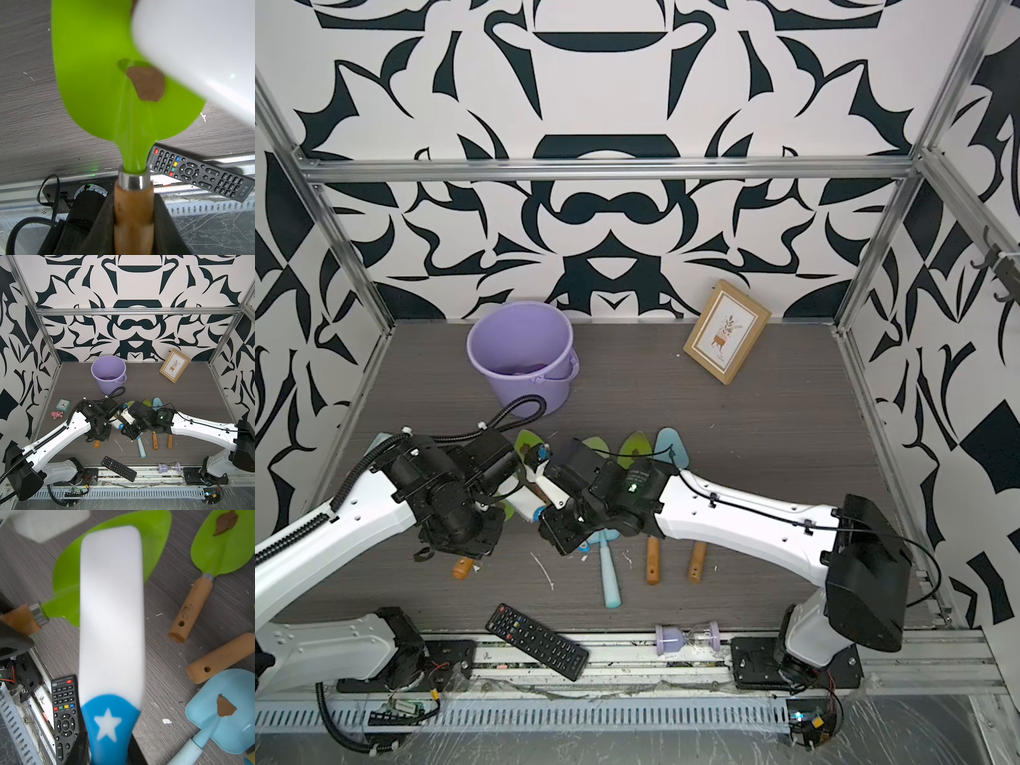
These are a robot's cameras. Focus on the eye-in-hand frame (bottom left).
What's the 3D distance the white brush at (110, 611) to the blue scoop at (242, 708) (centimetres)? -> 20 cm.
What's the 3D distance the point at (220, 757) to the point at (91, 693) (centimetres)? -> 21 cm.
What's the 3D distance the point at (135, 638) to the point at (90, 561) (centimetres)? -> 5 cm.
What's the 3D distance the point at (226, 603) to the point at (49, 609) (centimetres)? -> 21 cm.
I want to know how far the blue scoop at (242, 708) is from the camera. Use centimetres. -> 20 cm.
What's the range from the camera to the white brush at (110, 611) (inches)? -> 3 in.
